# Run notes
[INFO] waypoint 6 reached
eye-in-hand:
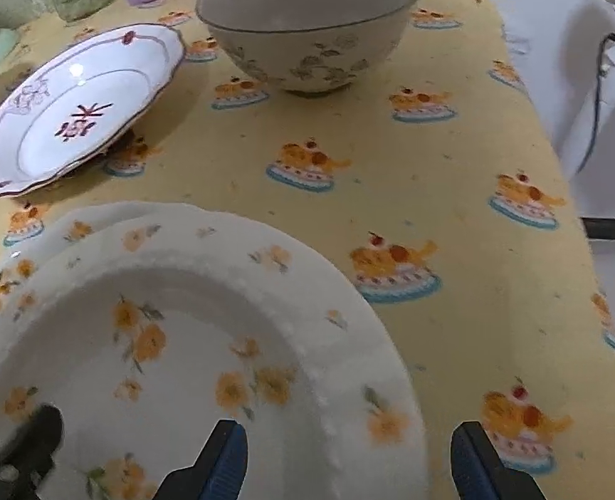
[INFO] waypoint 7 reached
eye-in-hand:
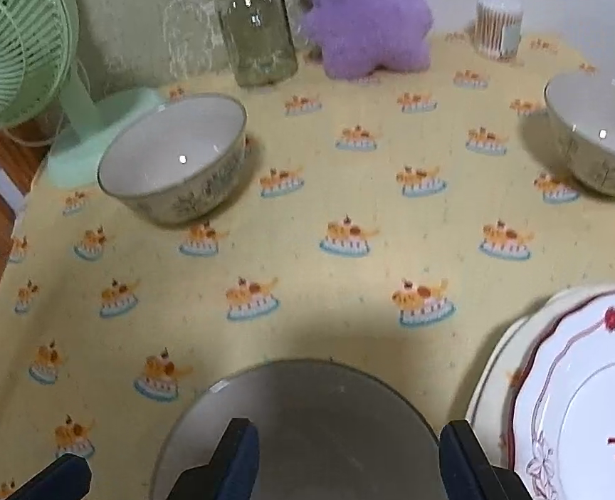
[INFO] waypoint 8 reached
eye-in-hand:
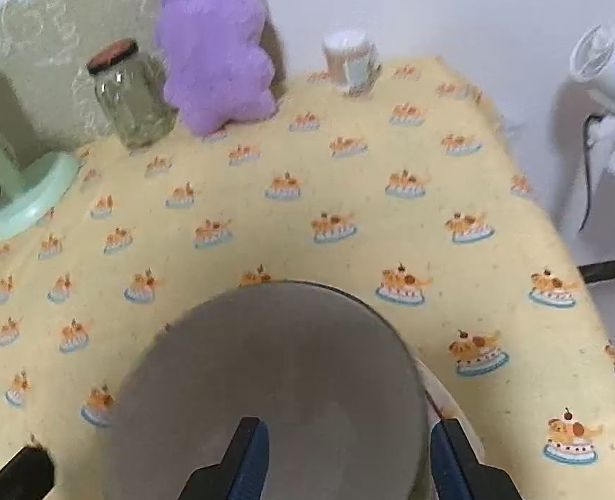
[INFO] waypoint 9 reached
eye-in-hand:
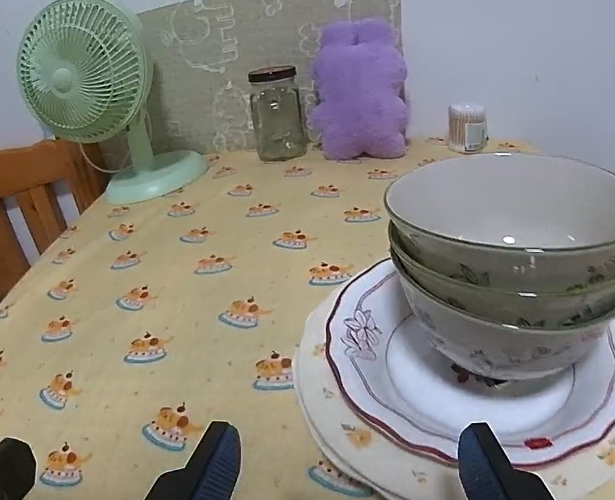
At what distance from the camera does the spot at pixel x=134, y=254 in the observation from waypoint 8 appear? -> 16.4 inches
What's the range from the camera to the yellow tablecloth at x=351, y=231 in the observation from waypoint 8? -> 14.5 inches
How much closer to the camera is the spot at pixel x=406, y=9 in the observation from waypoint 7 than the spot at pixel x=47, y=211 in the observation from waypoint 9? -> 15.7 inches
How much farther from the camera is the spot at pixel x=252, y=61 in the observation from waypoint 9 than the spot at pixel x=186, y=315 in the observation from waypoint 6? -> 20.9 inches
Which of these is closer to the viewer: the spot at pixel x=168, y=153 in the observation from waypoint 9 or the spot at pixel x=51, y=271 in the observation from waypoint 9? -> The spot at pixel x=51, y=271 in the observation from waypoint 9
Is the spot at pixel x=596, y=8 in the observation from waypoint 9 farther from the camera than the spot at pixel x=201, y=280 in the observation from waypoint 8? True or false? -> True
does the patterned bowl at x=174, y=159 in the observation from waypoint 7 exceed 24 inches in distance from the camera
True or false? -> False
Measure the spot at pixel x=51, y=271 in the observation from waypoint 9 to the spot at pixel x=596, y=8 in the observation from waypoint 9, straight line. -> 35.6 inches
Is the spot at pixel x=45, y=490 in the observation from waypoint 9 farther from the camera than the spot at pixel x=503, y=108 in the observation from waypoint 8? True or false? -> False
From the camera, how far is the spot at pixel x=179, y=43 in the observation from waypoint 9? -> 26.1 inches
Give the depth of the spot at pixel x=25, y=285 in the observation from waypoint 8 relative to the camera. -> 17.2 inches
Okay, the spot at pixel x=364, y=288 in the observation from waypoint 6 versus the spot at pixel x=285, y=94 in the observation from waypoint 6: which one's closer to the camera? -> The spot at pixel x=364, y=288 in the observation from waypoint 6
